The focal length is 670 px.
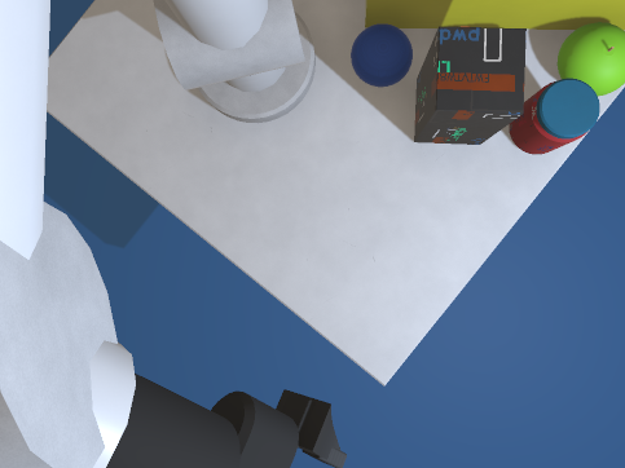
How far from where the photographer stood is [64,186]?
5.188 feet

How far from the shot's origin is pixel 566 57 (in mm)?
685

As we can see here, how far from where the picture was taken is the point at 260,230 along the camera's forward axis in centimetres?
75.1

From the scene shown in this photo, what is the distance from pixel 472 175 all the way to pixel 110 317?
0.522 m

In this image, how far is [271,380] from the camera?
5.088ft

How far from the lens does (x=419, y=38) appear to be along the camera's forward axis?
743 mm

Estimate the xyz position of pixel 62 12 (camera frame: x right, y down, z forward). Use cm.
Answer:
(-60.1, -53.4, 158.5)

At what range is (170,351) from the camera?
1.564 meters

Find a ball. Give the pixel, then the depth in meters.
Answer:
(382, 54), 0.680 meters

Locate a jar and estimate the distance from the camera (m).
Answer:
(555, 117), 0.619 m

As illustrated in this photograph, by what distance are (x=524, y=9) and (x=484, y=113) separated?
0.613ft

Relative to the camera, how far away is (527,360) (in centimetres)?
152.0

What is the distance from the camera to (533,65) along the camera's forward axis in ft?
2.416

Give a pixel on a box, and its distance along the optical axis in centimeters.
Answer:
(470, 84), 55.6 centimeters

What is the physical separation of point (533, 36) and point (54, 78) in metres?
0.548

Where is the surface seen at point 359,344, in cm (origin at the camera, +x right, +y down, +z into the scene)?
(5.2, 12.3, 74.4)

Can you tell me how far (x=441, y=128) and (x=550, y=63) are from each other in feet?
0.615
